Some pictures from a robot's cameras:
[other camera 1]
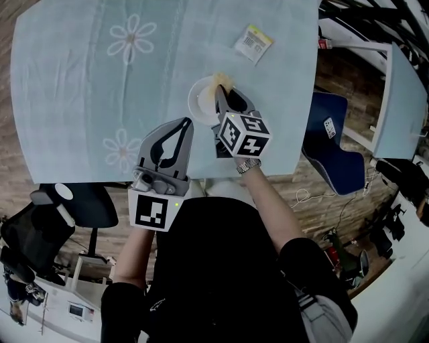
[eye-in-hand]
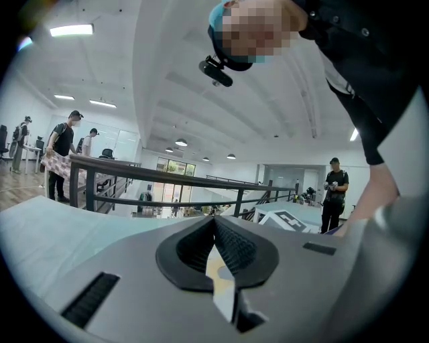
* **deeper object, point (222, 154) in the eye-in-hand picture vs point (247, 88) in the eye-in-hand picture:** point (222, 154) in the eye-in-hand picture
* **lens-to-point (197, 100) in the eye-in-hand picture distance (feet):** 11
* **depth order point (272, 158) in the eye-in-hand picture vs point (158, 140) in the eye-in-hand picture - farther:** point (158, 140) in the eye-in-hand picture
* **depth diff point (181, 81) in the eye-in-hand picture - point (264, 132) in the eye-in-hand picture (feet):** -8
